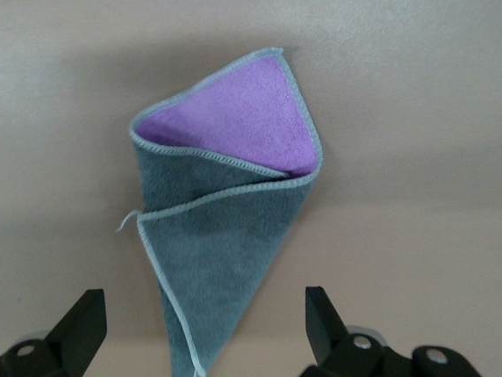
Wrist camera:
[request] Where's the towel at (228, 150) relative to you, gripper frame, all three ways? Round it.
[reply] right by 1 cm / up by 6 cm / forward by 9 cm
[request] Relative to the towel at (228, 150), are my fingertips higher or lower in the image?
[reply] lower
